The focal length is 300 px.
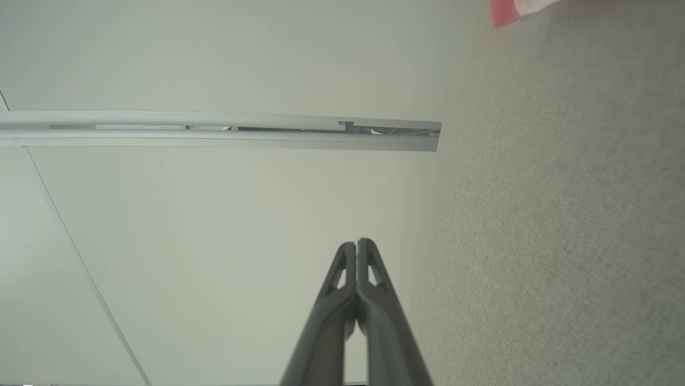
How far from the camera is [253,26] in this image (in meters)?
0.55

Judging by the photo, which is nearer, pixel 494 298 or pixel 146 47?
pixel 494 298

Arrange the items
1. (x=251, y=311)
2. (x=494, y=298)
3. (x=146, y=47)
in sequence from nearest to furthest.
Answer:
(x=494, y=298) < (x=146, y=47) < (x=251, y=311)

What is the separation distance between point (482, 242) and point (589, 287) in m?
0.11

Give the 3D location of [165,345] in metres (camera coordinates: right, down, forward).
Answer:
(-0.544, 0.469, 0.903)

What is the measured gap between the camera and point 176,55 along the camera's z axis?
0.56 meters

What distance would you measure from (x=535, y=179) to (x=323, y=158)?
0.50 metres

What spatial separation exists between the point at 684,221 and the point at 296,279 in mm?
765

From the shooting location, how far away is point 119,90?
23.24 inches

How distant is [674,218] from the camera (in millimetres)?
101

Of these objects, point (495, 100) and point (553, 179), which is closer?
point (553, 179)

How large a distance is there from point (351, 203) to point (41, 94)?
2.217 feet

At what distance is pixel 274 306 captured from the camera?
828mm

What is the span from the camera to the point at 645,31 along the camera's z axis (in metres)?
0.11

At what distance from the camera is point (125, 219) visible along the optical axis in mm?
712

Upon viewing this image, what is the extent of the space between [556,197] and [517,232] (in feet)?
0.15

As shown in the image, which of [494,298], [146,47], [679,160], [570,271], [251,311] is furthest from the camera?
[251,311]

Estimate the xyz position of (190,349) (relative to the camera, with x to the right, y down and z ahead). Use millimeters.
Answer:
(-472, 489, 912)

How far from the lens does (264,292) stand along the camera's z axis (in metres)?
0.81

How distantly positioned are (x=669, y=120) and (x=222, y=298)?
907 mm

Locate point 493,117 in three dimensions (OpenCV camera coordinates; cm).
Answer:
(12.9, -6.4, 24.5)

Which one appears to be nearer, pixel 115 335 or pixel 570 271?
pixel 570 271

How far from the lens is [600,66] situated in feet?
0.44
